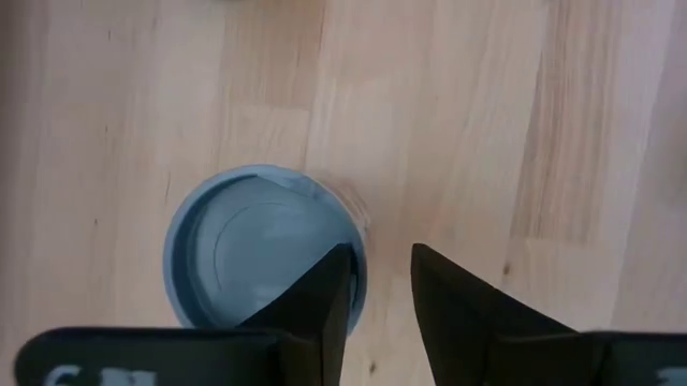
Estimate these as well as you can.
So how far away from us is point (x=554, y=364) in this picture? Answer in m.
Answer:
0.043
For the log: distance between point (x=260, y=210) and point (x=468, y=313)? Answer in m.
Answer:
0.067
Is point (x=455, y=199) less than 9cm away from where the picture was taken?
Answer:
no
